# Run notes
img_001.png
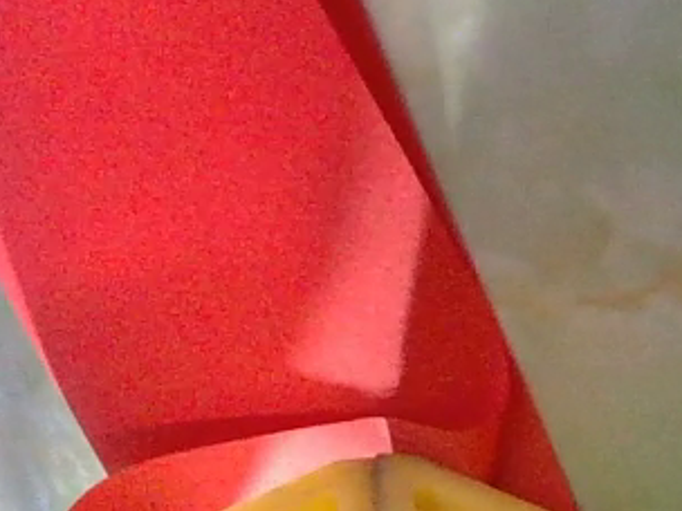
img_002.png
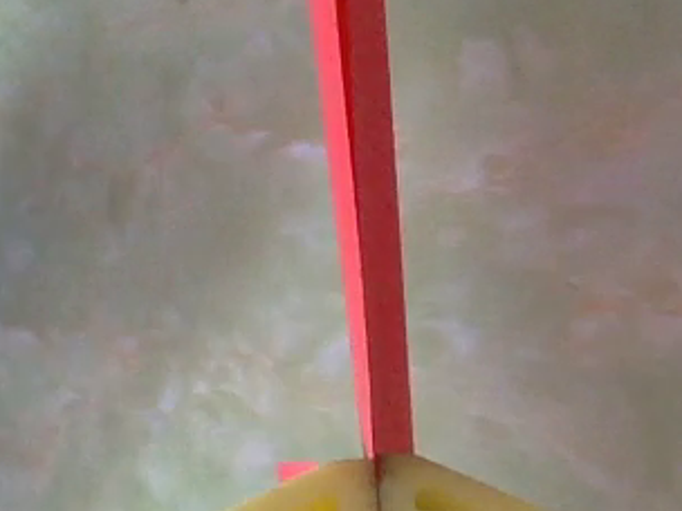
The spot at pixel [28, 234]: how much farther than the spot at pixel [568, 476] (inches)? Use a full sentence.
Along the optical axis, the spot at pixel [28, 234] is offset behind the spot at pixel [568, 476] by 5.0 inches.
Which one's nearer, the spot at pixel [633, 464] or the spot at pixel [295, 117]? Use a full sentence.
Out of the spot at pixel [633, 464] and the spot at pixel [295, 117], closest to the camera is the spot at pixel [633, 464].
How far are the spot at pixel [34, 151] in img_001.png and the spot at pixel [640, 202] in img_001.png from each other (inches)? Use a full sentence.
A string stretched from the spot at pixel [34, 151] in img_001.png to the spot at pixel [640, 202] in img_001.png would measure 3.4 inches.
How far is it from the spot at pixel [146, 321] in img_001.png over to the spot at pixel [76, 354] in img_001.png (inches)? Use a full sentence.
The direct distance between the spot at pixel [146, 321] in img_001.png and the spot at pixel [76, 354] in img_001.png works out to 1.0 inches.
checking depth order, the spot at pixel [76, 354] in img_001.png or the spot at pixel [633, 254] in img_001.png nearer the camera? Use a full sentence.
Out of the spot at pixel [76, 354] in img_001.png and the spot at pixel [633, 254] in img_001.png, closest to the camera is the spot at pixel [633, 254] in img_001.png.
